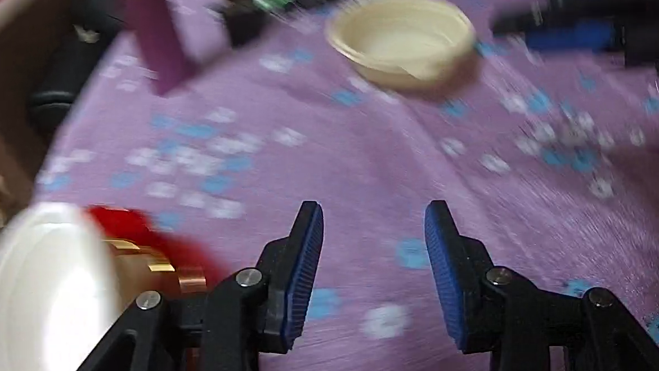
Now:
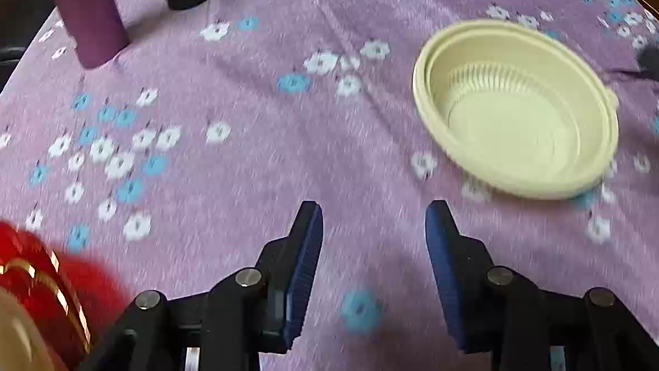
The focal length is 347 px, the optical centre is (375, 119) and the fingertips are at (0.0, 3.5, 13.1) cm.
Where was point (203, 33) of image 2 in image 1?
[262, 63]
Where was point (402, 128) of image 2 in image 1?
[438, 125]
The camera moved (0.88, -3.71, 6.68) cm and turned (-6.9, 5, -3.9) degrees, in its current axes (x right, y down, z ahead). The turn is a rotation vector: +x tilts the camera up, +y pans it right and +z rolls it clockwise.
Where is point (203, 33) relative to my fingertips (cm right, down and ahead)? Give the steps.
Same point in image 1: (262, 63)
Lens distortion: too large to triangulate
Estimated depth: about 29.7 cm
Right of the camera: about -16.5 cm
Down from the camera: about -8.3 cm
From the fingertips = (right, down, depth) - fingertips = (-16.5, -8.3, 29.7) - (0.0, 3.5, 13.1) = (-16.5, -11.8, 16.6) cm
If I closed now, would that point be between the fingertips? no
